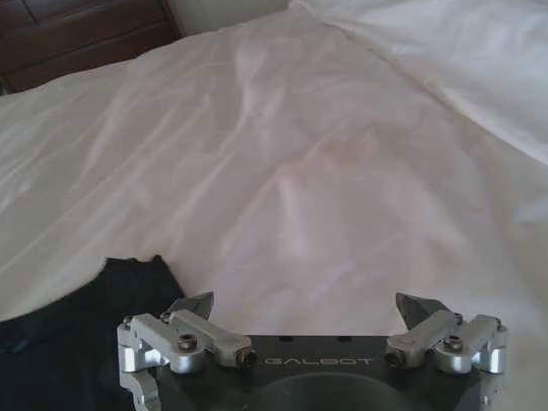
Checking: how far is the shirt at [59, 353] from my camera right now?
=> 0.326 m.
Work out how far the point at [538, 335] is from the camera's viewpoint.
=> 0.236 m.
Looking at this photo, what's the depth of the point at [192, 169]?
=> 0.510 m.
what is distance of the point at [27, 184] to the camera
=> 0.602 m.
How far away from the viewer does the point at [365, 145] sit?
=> 0.442 m.
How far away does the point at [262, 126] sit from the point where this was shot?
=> 0.539 m.
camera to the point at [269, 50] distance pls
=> 0.789 m.
